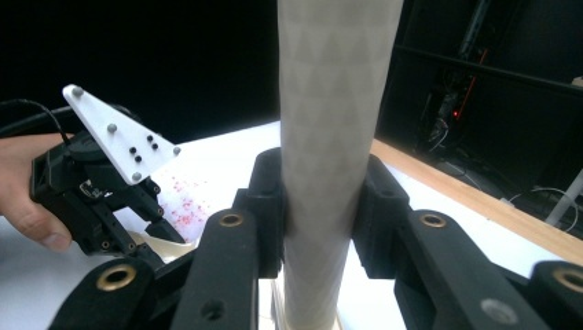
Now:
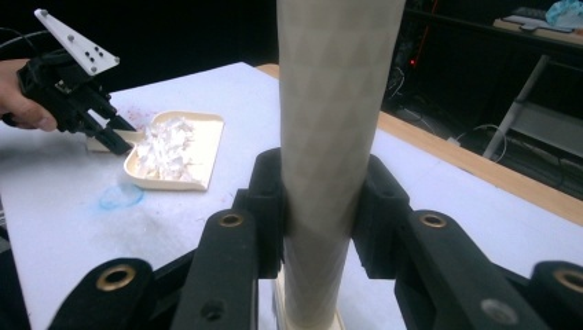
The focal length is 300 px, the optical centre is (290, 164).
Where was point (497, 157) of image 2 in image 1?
[563, 226]
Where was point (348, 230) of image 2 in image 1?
on the gripper
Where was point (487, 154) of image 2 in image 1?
[551, 221]
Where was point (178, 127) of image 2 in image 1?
hidden
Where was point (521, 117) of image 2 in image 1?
out of view
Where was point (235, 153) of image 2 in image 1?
hidden
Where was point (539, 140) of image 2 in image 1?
out of view
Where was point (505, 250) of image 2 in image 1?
out of view
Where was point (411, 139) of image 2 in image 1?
[535, 235]
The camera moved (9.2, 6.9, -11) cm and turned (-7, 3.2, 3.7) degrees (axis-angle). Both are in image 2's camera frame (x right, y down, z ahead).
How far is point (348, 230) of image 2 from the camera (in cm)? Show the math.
In image 1: it moves with the camera, so can't triangulate
Estimated depth ≈ 9.1 cm
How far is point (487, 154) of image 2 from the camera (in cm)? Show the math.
In image 1: (551, 221)
Lens distortion: small
With the camera's turn undone = (551, 221) rotated by (7, -3.2, -3.7) degrees = (522, 167)
Shift in x = 522 − 487 = 35 px
Pixels from centre = 522 − 290 = 232 px
Depth = (focal length × move right − pixels from centre × move ahead) ÷ shift = (300 × 9.2 − 232 × (-11)) ÷ 35 = (2760 − (-2552)) ÷ 35 = 5312 ÷ 35 = 151.8 cm
